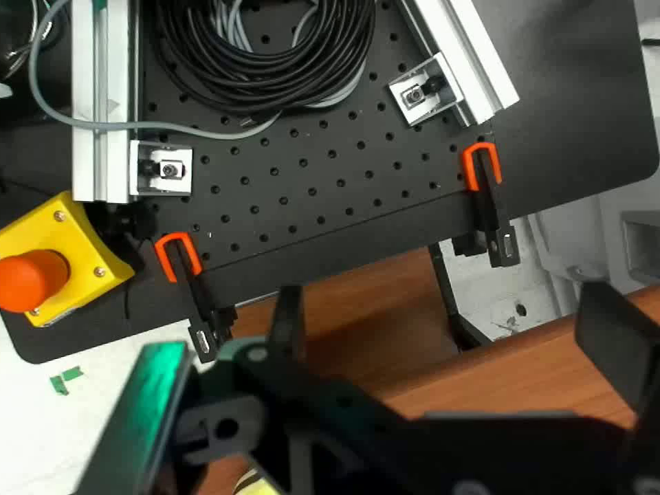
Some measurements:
Input: The point at (254,152) — depth, in centimetres?
Output: 43.1 centimeters
Input: From where the camera is, is the point at (53,410) the more distant one compared to the point at (367,243)? (Y/N)
Output: Y
Input: The point at (245,238) is how far from the camera, in centimetres?
Output: 44.1 centimeters
Input: Say the depth of the point at (388,392). (in centimetres)
Output: 43.3 centimeters
Input: Camera distance of the point at (83,201), in centimetres?
Output: 40.2 centimeters
